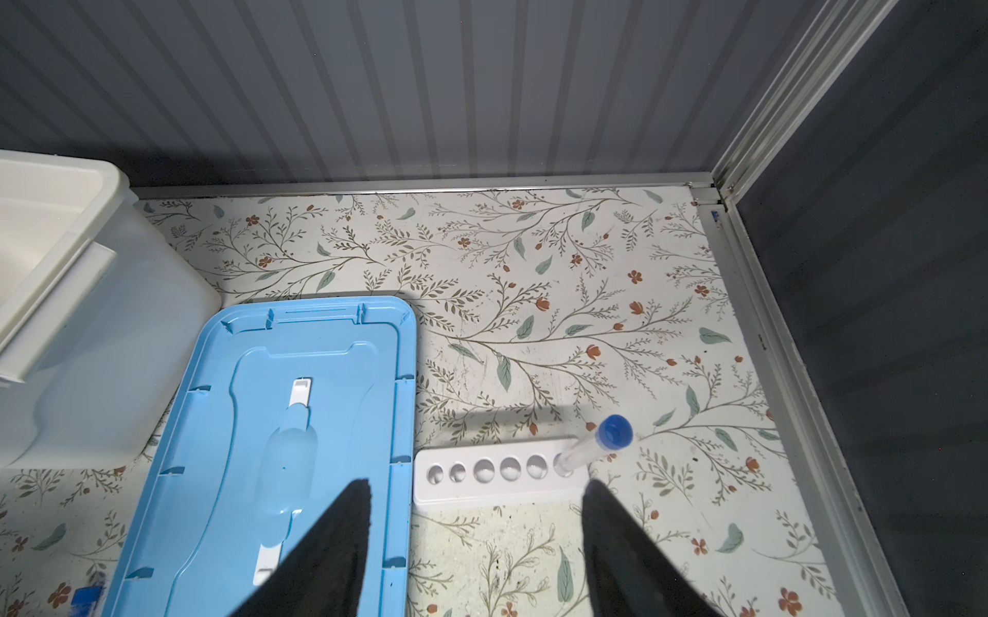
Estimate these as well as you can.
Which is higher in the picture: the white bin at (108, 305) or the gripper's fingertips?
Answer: The white bin at (108, 305)
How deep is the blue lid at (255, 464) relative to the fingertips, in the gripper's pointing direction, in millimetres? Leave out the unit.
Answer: 172
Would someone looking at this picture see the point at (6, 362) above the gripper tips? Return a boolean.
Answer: True
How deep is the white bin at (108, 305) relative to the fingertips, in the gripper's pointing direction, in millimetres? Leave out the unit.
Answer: 199
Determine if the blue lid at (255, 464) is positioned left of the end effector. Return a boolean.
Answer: True
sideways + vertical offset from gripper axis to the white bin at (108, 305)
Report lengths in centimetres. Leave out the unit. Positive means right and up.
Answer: [-30.5, -4.6]
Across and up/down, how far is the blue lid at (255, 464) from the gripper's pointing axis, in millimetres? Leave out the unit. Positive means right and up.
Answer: [-209, -194]
